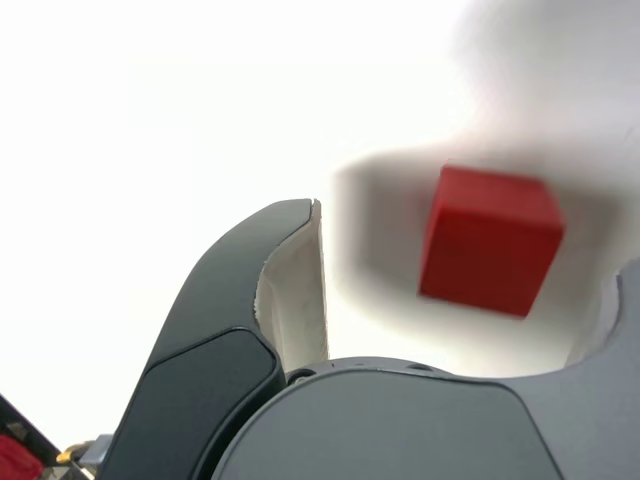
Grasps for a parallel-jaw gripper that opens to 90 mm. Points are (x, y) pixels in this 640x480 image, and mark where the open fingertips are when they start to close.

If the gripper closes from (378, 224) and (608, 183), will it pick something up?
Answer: Yes

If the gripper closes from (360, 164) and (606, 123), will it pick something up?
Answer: No

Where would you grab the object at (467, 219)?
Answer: [[403, 214], [564, 243]]

